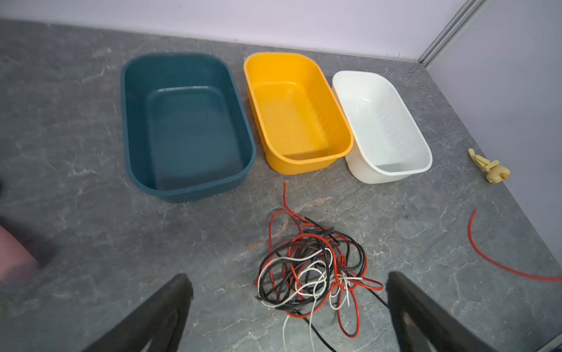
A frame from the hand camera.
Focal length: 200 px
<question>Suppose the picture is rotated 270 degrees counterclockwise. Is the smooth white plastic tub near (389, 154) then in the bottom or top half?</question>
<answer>bottom</answer>
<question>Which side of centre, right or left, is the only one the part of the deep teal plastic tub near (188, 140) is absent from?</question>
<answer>right</answer>
